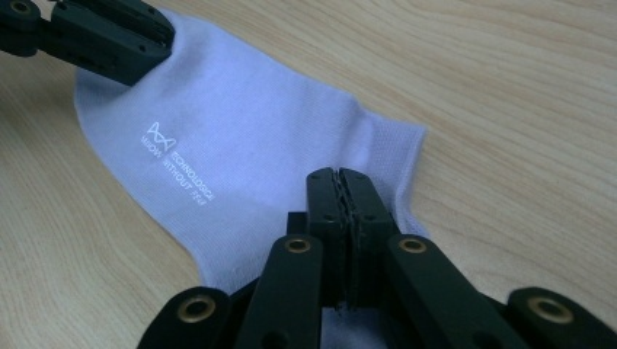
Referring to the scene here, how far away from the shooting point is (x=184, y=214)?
107 mm

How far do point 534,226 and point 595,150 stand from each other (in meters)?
0.039

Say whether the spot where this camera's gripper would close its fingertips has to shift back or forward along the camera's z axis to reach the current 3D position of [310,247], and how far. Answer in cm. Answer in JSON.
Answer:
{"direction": "back", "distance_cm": 4.3}

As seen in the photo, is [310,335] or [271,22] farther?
[271,22]

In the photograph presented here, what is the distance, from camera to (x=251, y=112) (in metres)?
0.139

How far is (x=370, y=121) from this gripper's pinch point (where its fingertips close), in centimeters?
3.0

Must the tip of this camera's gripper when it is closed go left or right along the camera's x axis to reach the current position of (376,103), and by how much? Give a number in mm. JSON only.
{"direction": "right", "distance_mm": 20}

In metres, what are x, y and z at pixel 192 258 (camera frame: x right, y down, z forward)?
(-0.040, 0.029, 0.109)

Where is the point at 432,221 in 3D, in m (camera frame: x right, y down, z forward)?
(0.044, 0.017, 0.110)

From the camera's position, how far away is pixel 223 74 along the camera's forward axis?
0.480 ft

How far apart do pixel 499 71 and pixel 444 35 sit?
0.097ft

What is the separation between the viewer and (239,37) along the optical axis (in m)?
0.159

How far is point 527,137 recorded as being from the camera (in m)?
0.118

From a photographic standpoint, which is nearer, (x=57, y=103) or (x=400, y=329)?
(x=400, y=329)

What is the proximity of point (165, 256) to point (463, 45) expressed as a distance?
0.499ft

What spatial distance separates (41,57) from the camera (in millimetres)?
173

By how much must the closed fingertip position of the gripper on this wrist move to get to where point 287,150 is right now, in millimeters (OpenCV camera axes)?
(-16, -15, 2)

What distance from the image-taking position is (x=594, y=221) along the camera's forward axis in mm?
104

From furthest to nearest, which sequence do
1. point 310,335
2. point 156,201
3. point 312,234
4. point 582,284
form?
point 156,201 → point 582,284 → point 312,234 → point 310,335

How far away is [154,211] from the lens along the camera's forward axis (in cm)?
12.5

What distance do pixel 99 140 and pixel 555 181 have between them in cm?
18.6

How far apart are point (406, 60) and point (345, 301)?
4.26 inches

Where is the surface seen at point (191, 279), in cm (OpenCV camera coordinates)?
(-3.7, 3.4, 10.1)

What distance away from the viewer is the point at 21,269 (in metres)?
0.123

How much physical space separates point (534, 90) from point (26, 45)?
0.651 ft

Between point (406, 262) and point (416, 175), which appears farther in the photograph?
point (416, 175)

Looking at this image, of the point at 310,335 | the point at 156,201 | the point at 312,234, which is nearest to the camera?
the point at 310,335
